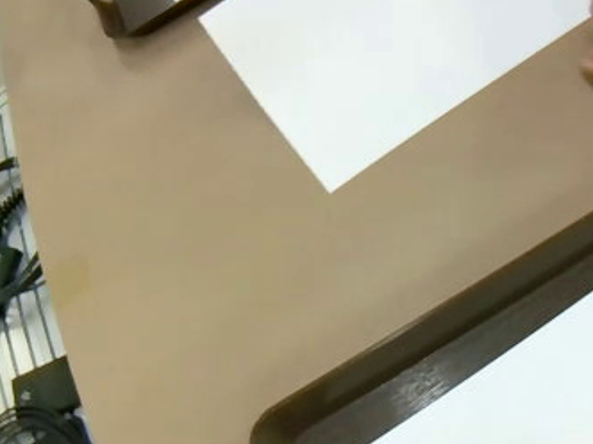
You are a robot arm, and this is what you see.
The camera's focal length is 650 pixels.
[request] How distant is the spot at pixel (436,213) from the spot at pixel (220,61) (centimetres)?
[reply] 27.6 centimetres
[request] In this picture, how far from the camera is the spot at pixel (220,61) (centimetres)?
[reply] 62.1 centimetres
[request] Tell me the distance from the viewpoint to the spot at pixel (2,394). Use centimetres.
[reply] 71.3 centimetres
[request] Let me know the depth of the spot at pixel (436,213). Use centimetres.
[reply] 47.7 centimetres
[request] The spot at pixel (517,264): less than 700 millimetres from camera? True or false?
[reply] True
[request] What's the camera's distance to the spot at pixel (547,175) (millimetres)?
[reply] 461 millimetres
